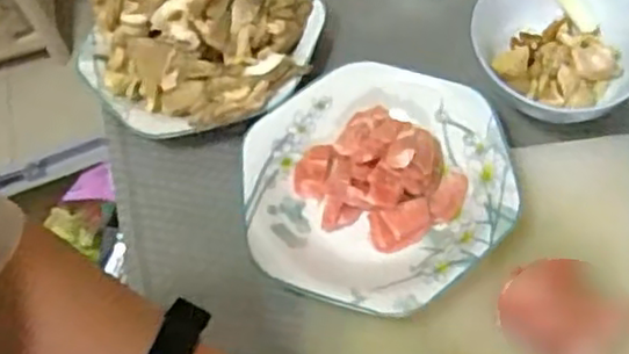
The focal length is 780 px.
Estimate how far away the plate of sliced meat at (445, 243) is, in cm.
58.1
